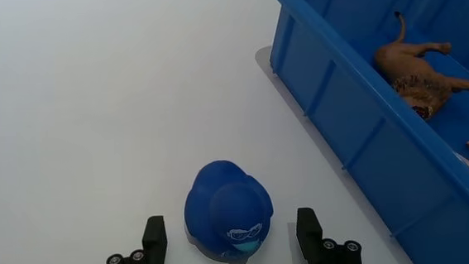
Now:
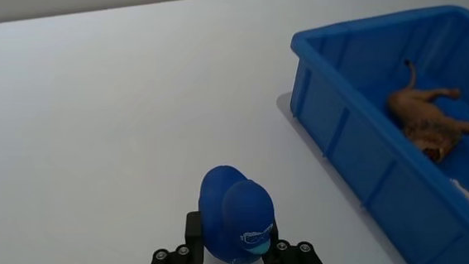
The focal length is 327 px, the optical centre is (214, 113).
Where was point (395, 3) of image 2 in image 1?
out of view
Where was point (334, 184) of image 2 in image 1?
[315, 145]
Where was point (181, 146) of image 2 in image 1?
[149, 105]
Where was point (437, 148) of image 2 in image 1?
[425, 106]
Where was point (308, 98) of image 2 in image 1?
[290, 52]
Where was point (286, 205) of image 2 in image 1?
[263, 168]
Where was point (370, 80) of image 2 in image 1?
[356, 33]
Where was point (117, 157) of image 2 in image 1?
[75, 118]
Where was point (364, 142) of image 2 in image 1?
[350, 100]
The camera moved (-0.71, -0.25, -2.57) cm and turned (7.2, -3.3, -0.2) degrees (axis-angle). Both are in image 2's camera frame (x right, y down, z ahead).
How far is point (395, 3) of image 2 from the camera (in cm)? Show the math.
Match in image 1: out of view, so can't triangulate
Estimated depth ≈ 45.4 cm
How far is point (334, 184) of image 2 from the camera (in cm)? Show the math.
Match in image 1: (315, 145)
Lens distortion: small
Corrected for the turn = (315, 145) rotated by (-7.2, 3.3, 0.2) degrees = (338, 189)
Disparity in y = 189 − 184 = 5 px, too small to triangulate
Estimated depth ≈ 24.0 cm
